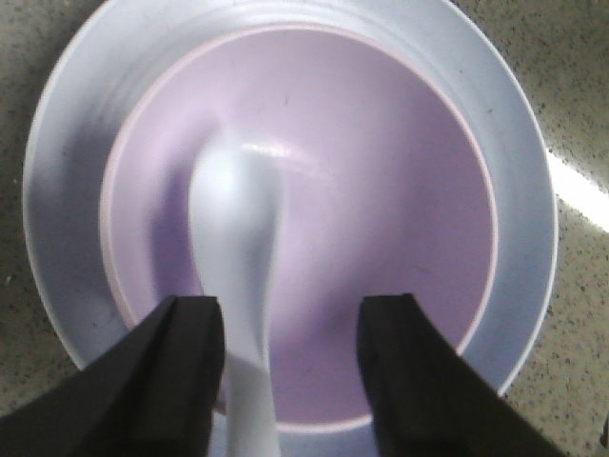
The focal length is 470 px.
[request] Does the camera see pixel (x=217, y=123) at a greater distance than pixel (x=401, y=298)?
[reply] Yes
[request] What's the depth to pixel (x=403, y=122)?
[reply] ~19.0 centimetres
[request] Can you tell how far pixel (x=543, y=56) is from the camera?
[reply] ~28.9 centimetres
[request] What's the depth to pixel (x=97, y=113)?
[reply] ~18.2 centimetres
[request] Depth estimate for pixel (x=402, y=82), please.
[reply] ~18.1 centimetres
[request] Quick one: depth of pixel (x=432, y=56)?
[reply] ~23.7 centimetres
